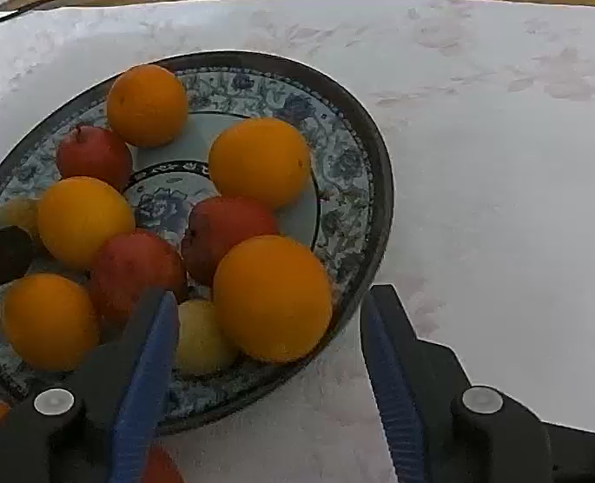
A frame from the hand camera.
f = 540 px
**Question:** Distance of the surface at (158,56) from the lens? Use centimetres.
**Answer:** About 28.5 cm

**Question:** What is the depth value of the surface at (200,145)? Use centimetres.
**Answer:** About 22.2 cm

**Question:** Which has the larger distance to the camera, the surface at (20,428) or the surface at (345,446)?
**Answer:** The surface at (345,446)

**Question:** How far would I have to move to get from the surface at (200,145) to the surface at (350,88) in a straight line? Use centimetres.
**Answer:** About 7.3 cm

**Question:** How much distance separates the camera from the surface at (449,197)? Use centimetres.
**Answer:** About 19.0 cm

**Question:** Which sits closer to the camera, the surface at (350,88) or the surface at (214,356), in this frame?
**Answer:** The surface at (214,356)

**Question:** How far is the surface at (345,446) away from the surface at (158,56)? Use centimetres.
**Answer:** About 23.3 cm

